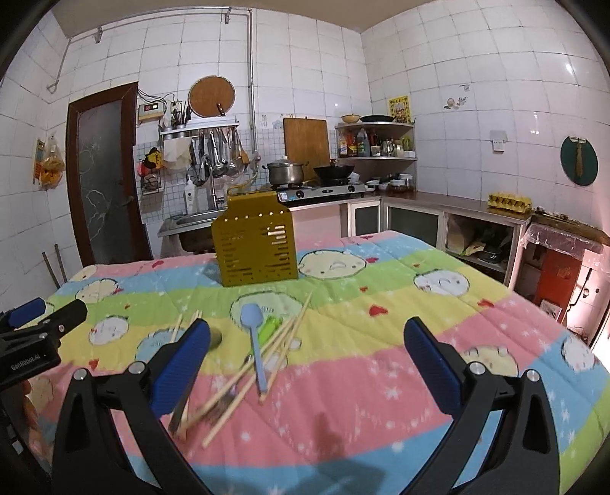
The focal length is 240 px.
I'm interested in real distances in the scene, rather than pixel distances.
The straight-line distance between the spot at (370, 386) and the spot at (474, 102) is 205 cm.
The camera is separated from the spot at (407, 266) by 43 cm.
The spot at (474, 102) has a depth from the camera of 120 cm.
